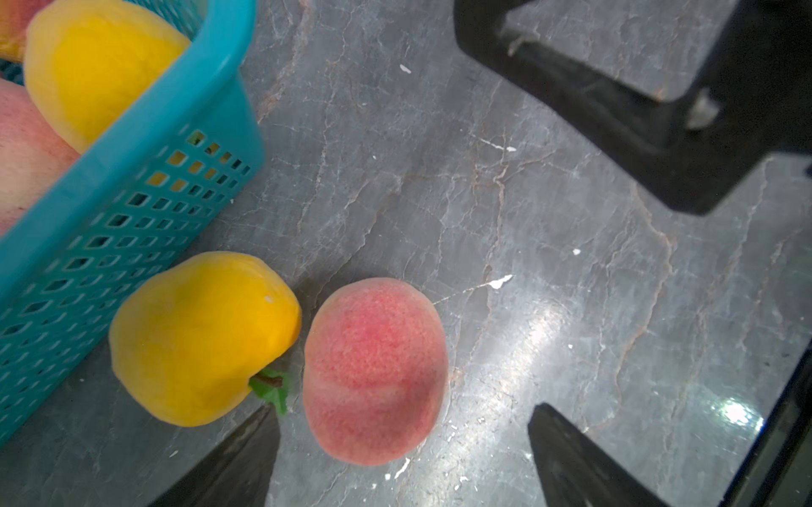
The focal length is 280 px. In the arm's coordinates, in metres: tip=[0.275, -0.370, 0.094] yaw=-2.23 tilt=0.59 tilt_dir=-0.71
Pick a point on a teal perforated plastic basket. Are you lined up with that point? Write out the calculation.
Teal perforated plastic basket: pixel (167, 166)
Spot straight below the gripper: (402, 397)
Offset right in the picture: about -0.093 m
Offset up in the picture: about 0.086 m
Picture right, in the arm's axes = (cos(yaw), sin(yaw)) = (cos(-2.23), sin(-2.23)) = (-0.612, -0.790)
Picture up, in the arm's axes = (-sin(yaw), cos(yaw)) = (0.790, -0.612)
Move = offset right * picture right + offset up * picture up = -0.093 * (-0.612, -0.790) + 0.086 * (0.790, -0.612) = (0.125, 0.021) m
Target = tip + move = (0.275, -0.370) + (0.125, 0.021) = (0.400, -0.349) m
Length of the move = sqrt(0.125^2 + 0.021^2) = 0.127 m
Lined up (within 0.02 m)? 0.127 >= 0.02, so no
